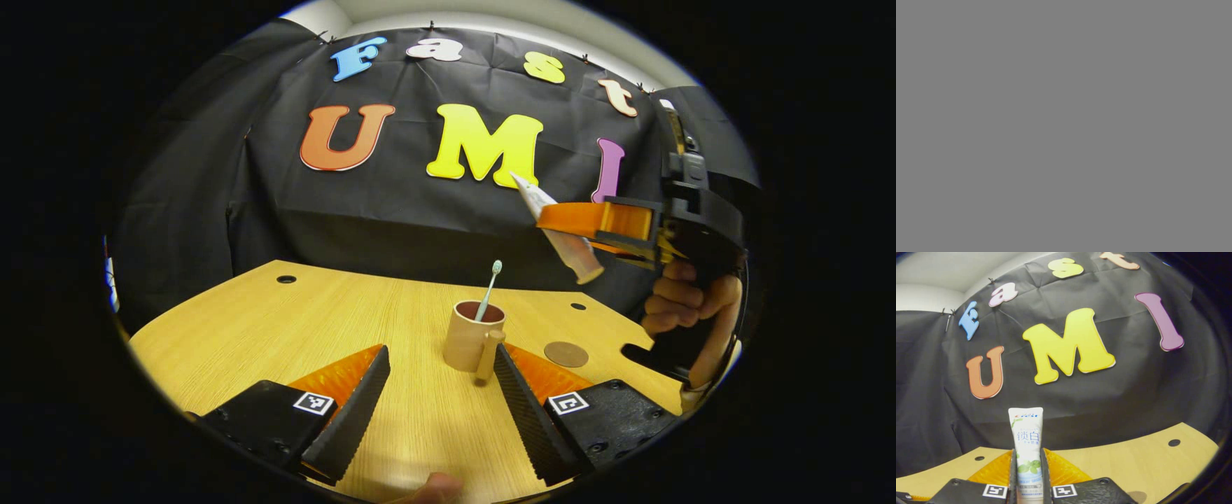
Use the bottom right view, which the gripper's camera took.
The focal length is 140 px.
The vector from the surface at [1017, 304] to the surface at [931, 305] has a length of 1147 millimetres.
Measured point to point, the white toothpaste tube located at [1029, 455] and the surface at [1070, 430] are 508 millimetres apart.
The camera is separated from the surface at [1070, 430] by 572 millimetres.
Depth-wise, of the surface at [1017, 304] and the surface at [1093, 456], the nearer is the surface at [1093, 456].
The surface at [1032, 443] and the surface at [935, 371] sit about 1210 millimetres from each other.
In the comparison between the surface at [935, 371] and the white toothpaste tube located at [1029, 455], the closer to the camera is the white toothpaste tube located at [1029, 455].
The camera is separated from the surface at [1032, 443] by 114 millimetres.
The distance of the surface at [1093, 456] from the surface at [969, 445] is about 915 millimetres.
